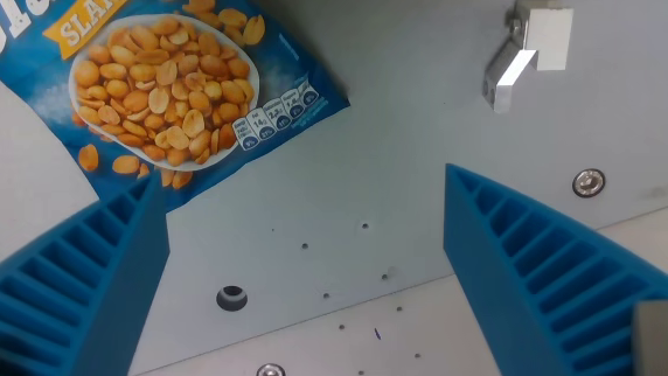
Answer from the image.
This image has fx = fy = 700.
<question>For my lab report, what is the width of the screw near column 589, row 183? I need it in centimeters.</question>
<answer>Approximately 1.8cm.</answer>
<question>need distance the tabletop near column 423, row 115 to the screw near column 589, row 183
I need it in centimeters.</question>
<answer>Approximately 10.3cm.</answer>
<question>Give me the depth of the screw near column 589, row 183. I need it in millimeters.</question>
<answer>Approximately 390mm.</answer>
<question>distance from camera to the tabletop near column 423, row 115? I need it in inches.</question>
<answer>Approximately 14.6in.</answer>
